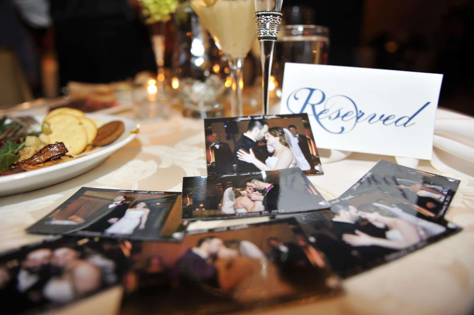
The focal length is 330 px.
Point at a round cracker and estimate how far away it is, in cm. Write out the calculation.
Pixel: (68, 132)
Endpoints: (51, 117), (84, 149)
Size in pixels = √((84 - 51)² + (149 - 117)²) = 46 px
True size ≈ 4.4 cm
Depth = focal length · true size / size in pixels = 330 · 4.4 / 46 = 31.6 cm
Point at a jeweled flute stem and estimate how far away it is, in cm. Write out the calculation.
Pixel: (267, 47)
Endpoints: (264, 114), (268, 11)
Size in pixels = √((268 - 264)² + (114 - 11)²) = 103 px
True size ≈ 9.5 cm
Depth = focal length · true size / size in pixels = 330 · 9.5 / 103 = 30.4 cm
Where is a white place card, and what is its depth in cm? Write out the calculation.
Pixel: (365, 108)
Endpoints: (283, 91), (433, 122)
Size in pixels = √((433 - 283)² + (122 - 91)²) = 153 px
True size ≈ 14.3 cm
Depth = focal length · true size / size in pixels = 330 · 14.3 / 153 = 30.8 cm
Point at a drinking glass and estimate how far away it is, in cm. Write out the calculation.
Pixel: (300, 47)
Endpoints: (273, 69), (328, 29)
Size in pixels = √((328 - 273)² + (69 - 29)²) = 68 px
True size ≈ 8.4 cm
Depth = focal length · true size / size in pixels = 330 · 8.4 / 68 = 40.8 cm
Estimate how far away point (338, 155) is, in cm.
31.2
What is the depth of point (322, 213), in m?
0.221
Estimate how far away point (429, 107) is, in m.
0.296
